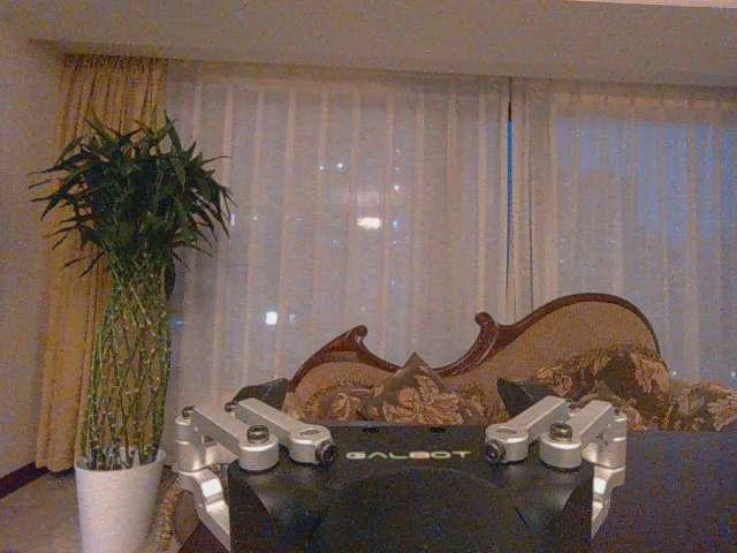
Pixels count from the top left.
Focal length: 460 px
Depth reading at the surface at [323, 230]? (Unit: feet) 8.8
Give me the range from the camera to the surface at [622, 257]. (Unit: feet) 9.0
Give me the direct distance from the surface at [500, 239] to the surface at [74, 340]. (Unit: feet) 8.1
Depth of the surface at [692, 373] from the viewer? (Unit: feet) 8.7
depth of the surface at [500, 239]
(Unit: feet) 8.9
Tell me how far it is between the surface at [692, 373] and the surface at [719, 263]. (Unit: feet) 2.3
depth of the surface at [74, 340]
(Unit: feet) 8.0
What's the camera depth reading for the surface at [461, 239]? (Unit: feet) 8.8
